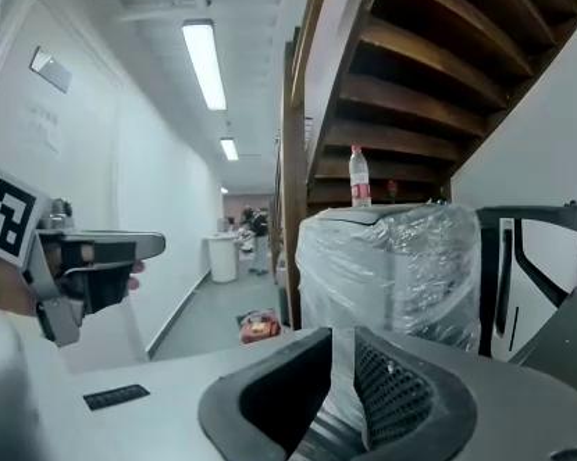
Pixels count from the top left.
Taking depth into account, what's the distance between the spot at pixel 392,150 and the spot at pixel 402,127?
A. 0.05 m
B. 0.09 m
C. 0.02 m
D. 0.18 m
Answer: D
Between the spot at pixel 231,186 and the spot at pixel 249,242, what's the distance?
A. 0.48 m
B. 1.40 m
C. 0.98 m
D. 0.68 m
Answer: B
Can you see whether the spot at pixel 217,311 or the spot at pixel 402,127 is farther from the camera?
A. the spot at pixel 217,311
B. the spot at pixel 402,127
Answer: A
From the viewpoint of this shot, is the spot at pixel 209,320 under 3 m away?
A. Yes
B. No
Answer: A
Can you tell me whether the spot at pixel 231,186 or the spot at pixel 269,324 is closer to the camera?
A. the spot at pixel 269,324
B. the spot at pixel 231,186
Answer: A
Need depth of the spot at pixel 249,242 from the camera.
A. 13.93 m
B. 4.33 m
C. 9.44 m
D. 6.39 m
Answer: B
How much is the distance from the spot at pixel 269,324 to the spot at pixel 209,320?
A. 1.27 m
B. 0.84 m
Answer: A
